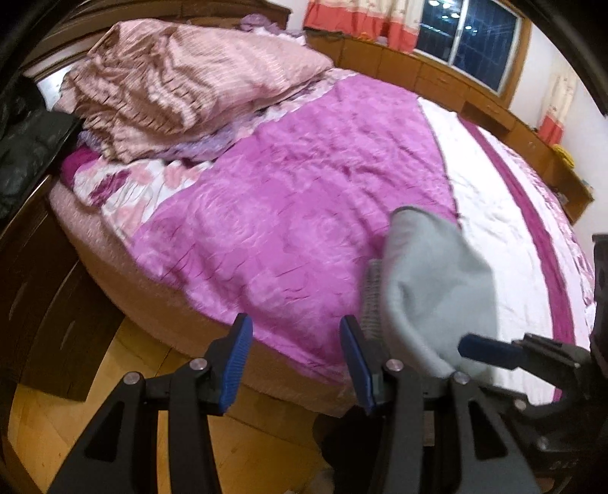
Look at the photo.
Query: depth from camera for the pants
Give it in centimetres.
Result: The pants sits about 16.4 cm away.
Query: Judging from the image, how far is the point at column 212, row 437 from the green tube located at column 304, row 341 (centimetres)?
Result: I'd need a view that shows the green tube, and this one doesn't.
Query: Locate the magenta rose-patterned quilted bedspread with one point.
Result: column 304, row 198
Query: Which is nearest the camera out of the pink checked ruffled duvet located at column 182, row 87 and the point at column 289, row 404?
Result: The nearer one is the pink checked ruffled duvet located at column 182, row 87.
